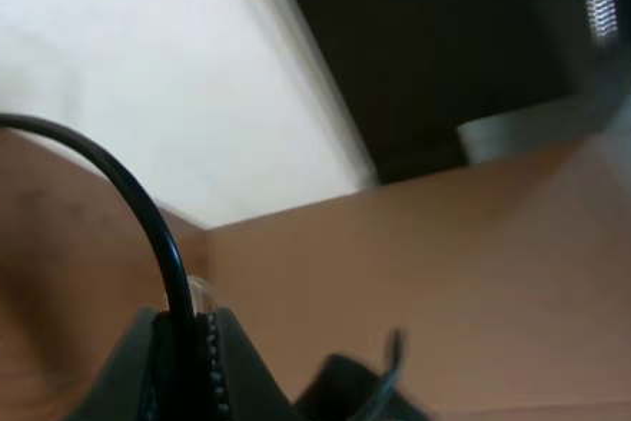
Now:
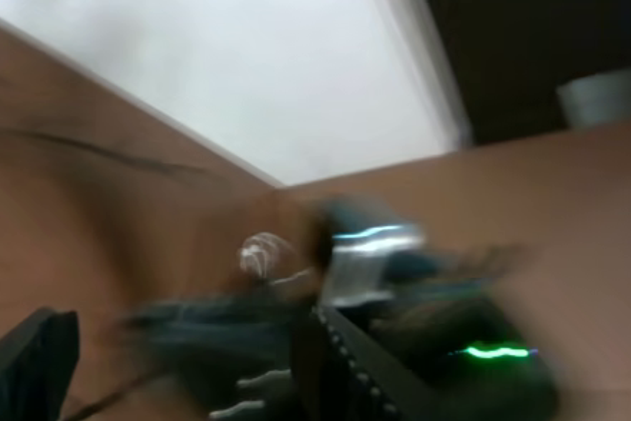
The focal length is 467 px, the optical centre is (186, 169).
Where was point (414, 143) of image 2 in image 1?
[328, 183]
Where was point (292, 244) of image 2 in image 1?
[216, 288]
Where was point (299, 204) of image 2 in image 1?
[226, 243]
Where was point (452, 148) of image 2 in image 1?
[362, 186]
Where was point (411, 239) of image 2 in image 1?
moved
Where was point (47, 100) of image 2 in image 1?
out of view
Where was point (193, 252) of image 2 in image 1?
[116, 299]
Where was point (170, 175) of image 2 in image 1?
[91, 221]
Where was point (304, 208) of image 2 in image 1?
[230, 248]
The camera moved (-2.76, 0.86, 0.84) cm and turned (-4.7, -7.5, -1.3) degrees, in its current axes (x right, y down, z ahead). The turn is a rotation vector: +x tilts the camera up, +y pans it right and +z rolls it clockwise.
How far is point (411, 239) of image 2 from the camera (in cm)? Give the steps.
Match in image 1: it moved, so can't triangulate
Depth ~ 20.3 cm
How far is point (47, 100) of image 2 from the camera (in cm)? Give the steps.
Match in image 1: out of view, so can't triangulate
Depth ~ 54.6 cm
